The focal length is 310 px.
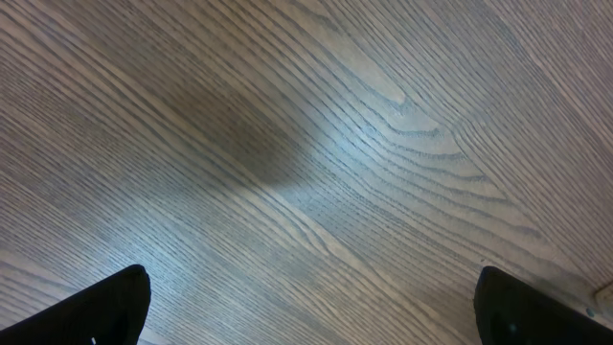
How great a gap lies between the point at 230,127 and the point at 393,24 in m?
0.143

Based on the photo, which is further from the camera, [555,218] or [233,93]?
[555,218]

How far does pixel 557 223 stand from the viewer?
28.5cm

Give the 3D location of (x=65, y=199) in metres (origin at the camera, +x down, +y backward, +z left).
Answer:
(0.020, -0.229, 0.180)

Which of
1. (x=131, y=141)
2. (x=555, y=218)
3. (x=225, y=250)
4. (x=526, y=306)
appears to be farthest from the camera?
(x=555, y=218)

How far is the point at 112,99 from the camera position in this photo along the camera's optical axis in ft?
0.711

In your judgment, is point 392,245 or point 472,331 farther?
point 472,331

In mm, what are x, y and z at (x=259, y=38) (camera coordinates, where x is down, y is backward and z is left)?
(-95, -219, 34)

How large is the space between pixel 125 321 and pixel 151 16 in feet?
0.658

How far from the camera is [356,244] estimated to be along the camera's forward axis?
265 mm

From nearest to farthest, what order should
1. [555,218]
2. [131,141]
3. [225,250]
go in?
[131,141] < [225,250] < [555,218]

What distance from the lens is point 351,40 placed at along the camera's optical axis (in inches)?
8.95

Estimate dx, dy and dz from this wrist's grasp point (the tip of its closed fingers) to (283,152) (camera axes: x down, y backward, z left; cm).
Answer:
(-5.0, -14.5, 1.8)

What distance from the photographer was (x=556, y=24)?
24.3cm

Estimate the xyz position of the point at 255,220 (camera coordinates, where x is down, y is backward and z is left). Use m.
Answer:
(0.038, -0.250, 0.042)

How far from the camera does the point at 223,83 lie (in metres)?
0.224

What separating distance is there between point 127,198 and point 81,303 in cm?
18.5

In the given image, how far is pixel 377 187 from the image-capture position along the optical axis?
256mm

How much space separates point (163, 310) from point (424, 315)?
0.234 m

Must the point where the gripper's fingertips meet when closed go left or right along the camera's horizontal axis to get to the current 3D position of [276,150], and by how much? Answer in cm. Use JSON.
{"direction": "left", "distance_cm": 2.3}

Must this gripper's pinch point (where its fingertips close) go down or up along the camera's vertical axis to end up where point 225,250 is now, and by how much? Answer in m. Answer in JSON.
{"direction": "down", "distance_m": 0.029}

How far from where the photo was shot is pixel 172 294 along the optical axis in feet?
0.841

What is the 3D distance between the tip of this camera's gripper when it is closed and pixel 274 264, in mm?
173

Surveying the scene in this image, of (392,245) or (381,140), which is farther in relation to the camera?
(392,245)

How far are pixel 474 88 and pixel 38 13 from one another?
31.3 centimetres

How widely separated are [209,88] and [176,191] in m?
0.081

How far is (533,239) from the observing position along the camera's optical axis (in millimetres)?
286
